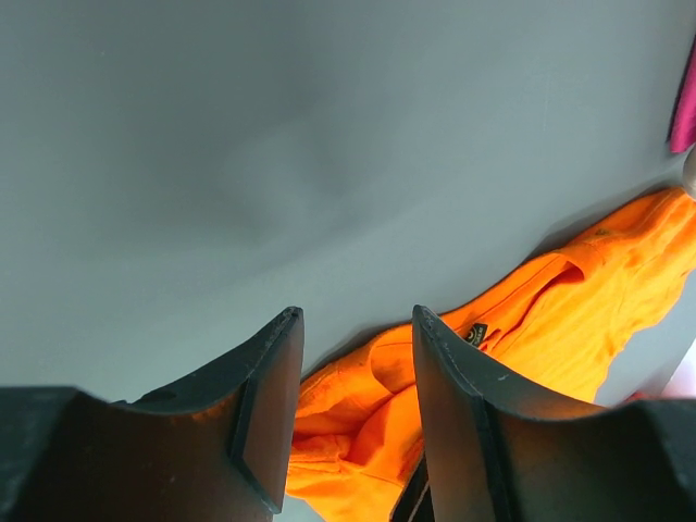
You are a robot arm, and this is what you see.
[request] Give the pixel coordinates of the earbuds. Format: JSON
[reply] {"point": null}
[request] Is an orange t-shirt visible? Format: JSON
[reply] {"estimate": true}
[request] What's the length of the vector from the small dark tag at pixel x=476, y=333 to the surface at x=509, y=100 in centimeters? Format: JSON
[reply] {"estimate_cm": 13.2}
